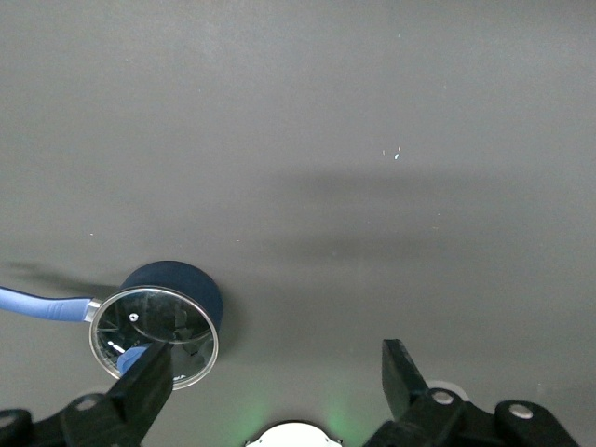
Going 700 millimeters along the direction the fingers point: short of the blue handle at pixel <60, 309> still? (Y/N)
N

teleop check: sideways distance from claw to the blue handle at pixel <60, 309> (millimetres)? Leave out the unit. Positive means right.
-305

